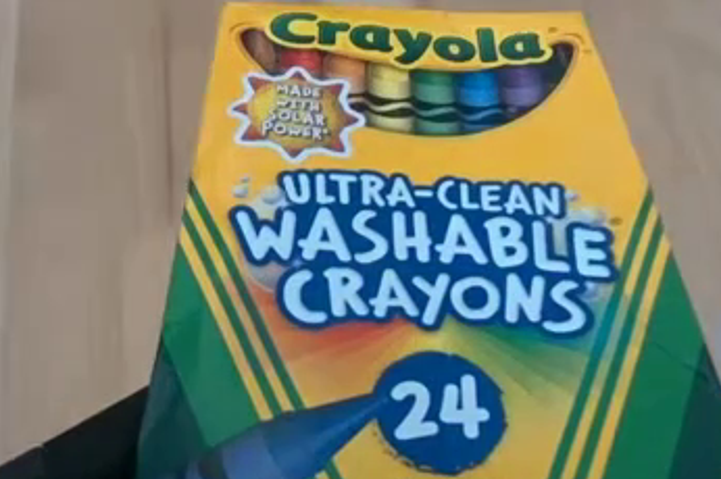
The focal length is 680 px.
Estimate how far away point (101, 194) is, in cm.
26.9
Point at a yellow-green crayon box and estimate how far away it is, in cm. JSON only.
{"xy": [442, 442], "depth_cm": 7.5}
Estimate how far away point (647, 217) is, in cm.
9.6
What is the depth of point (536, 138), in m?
0.10
